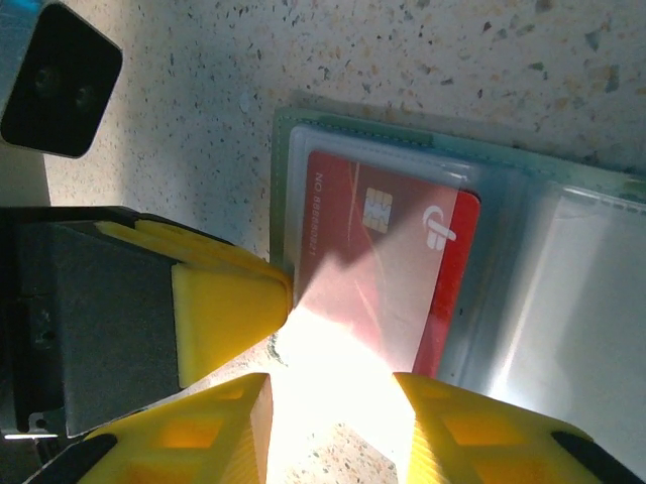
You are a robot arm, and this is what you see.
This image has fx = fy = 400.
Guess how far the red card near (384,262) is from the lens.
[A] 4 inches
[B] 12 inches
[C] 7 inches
[A] 4 inches
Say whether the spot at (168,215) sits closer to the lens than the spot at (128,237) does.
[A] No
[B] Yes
[A] No
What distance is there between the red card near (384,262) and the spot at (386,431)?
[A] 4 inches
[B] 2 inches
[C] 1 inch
[B] 2 inches
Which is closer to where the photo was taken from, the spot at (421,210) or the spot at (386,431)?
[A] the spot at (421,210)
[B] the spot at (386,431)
[A] the spot at (421,210)
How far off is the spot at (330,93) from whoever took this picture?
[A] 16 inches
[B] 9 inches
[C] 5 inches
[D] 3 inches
[C] 5 inches
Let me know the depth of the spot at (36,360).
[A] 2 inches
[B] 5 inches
[B] 5 inches
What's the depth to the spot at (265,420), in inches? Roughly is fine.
3 inches
